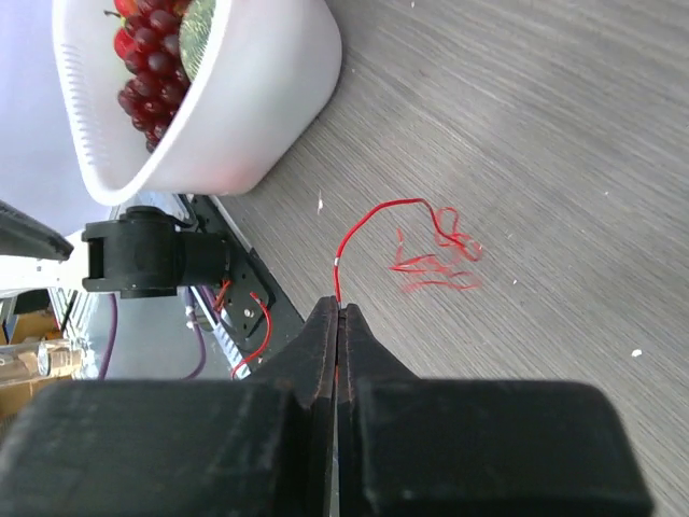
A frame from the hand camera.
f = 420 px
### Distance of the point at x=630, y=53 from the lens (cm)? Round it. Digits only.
25

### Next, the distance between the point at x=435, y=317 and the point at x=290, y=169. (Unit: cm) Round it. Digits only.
22

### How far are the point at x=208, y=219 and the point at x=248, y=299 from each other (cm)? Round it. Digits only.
13

